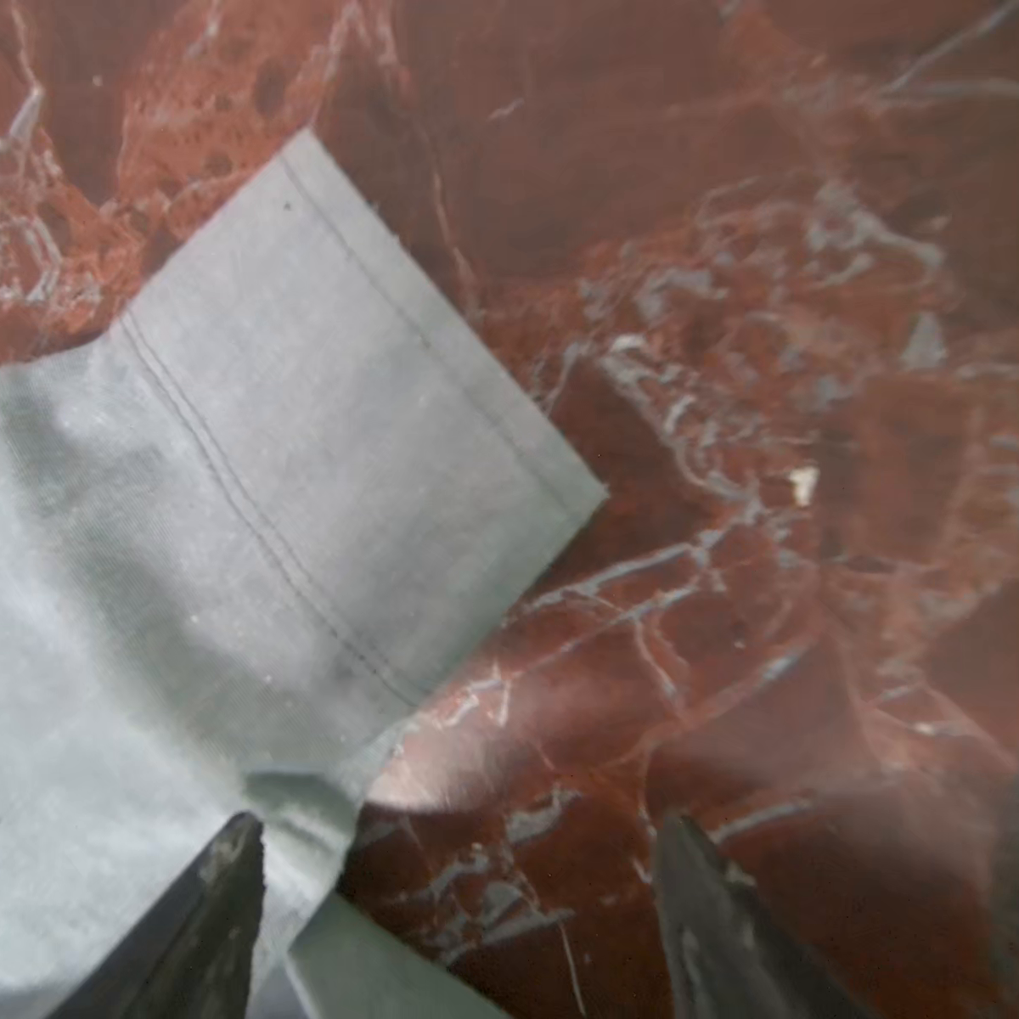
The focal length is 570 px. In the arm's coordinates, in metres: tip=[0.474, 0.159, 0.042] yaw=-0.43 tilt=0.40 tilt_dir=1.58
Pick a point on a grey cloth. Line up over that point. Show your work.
Grey cloth: at (272, 493)
Spot straight below the gripper: (470, 750)
Offset right in the image: about -0.040 m
Offset up in the image: about 0.051 m
Image right, in the arm's axes = (cos(yaw), sin(yaw)) = (cos(-0.43), sin(-0.43)) = (0.909, -0.417)
Image up, in the arm's axes = (-sin(yaw), cos(yaw)) = (0.417, 0.909)
Move = offset right * image right + offset up * image up = -0.040 * (0.909, -0.417) + 0.051 * (0.417, 0.909) = (-0.015, 0.063) m
Goal = tip + move = (0.474, 0.159) + (-0.015, 0.063) = (0.459, 0.222) m
Distance to move = sqrt((-0.015)^2 + 0.063^2) = 0.065 m
Lined up before the move (within 0.02 m)? 0.065 >= 0.02, so no
